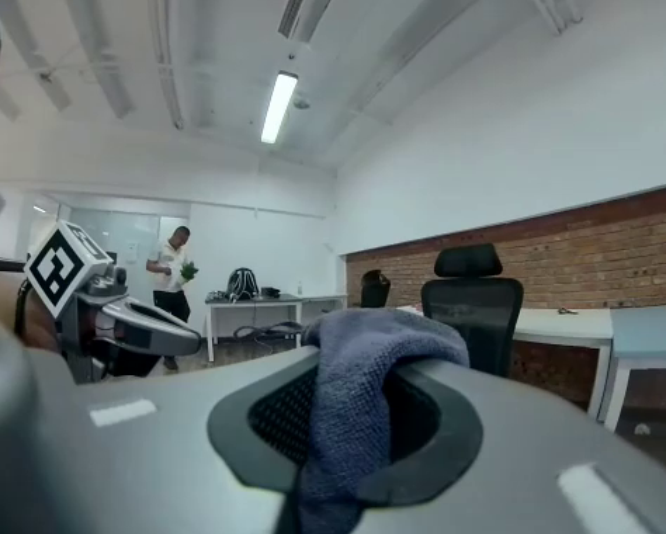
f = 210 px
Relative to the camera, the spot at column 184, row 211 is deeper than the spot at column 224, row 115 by 65cm.
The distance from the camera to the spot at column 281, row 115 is 205cm.
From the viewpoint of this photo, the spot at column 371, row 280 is 194cm away.
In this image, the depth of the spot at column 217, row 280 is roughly 304cm.
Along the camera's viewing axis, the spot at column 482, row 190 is 139cm out.
